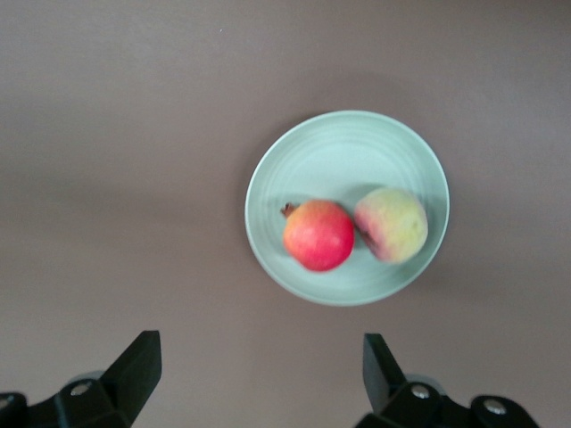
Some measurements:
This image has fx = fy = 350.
> In this image, how far are the gripper's fingertips from the fruit at x=318, y=236? Measure in centimeters. Just the number.
19.9
> Determine how far the end effector tips are from the plate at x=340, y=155. Measure in centimeters. Just the number.
26.7
